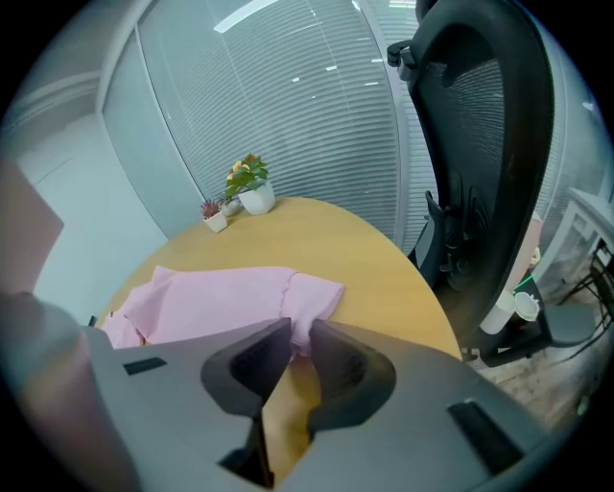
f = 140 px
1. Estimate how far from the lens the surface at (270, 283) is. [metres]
0.149
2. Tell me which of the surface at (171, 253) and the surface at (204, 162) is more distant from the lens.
surface at (204, 162)
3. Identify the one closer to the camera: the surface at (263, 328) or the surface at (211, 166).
surface at (263, 328)
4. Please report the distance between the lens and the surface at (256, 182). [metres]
0.312
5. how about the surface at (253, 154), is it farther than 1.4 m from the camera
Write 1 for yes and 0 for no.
0
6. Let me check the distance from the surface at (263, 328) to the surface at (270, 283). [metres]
0.062
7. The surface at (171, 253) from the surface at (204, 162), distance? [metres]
0.595
